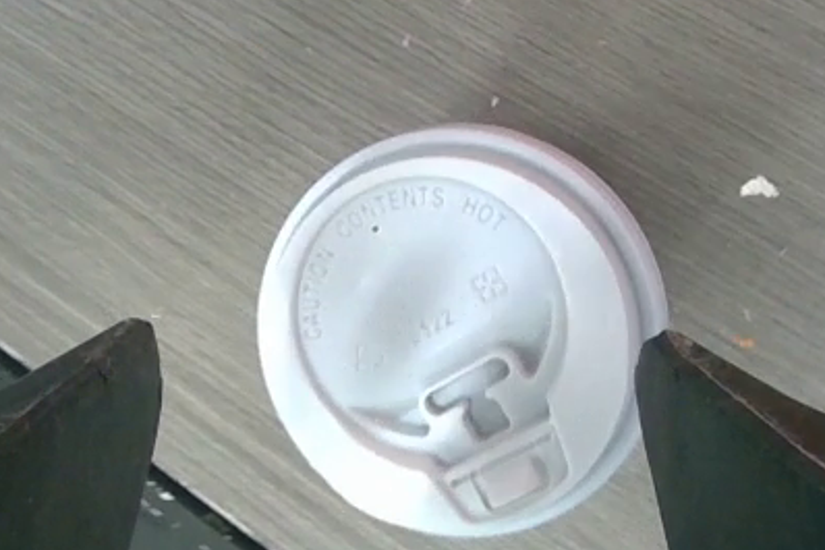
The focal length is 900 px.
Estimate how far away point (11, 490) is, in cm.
9.5
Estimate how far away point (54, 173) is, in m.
0.325
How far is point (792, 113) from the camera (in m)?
0.259
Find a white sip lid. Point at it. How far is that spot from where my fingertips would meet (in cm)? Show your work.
Where the fingertips would meet: at (395, 350), depth ≈ 14.9 cm
White sip lid: at (465, 304), depth ≈ 18.4 cm
Ahead = object depth - fingertip depth = 18.4 - 14.9 = 3.5 cm
Right of the fingertips ≈ 1.3 cm
Down from the fingertips ≈ -0.5 cm
Straight-line distance = √(ahead² + right² + down²) = √(3.5² + 1.3² + (-0.5)²) = 3.8 cm
